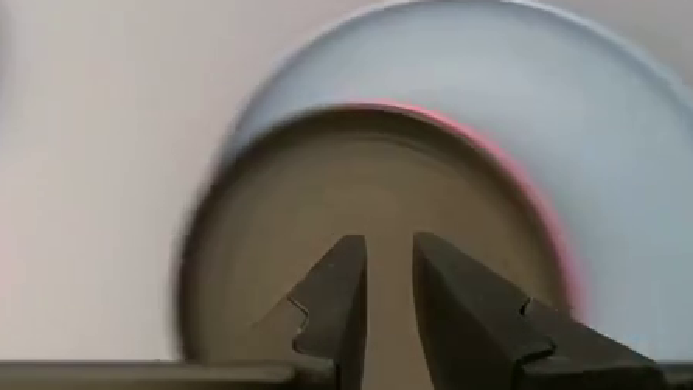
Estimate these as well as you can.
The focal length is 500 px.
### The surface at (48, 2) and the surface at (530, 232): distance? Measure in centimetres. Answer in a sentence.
I get 37.0 centimetres.

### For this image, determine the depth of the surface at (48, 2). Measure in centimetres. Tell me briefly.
Depth: 36.1 centimetres.

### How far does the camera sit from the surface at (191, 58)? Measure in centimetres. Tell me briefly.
30.8 centimetres from the camera.

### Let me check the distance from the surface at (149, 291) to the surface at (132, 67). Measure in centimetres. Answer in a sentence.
I'd say 14.6 centimetres.

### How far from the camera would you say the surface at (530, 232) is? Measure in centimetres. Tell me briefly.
20.4 centimetres.

